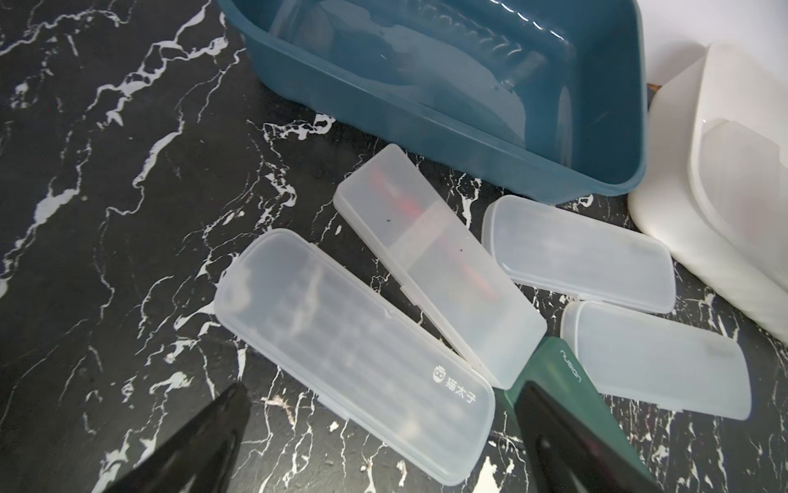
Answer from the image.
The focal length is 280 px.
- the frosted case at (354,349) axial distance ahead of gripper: 8.3 cm
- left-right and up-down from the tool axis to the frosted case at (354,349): left by 2.3 cm, down by 6.9 cm
